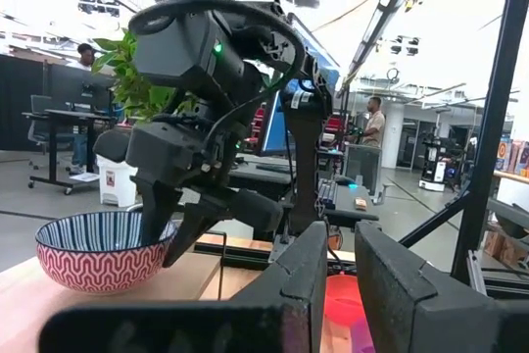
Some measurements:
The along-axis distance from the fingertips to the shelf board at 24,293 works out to 5.5 inches.
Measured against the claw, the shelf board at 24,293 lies left.
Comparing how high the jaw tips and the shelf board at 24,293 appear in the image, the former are higher.
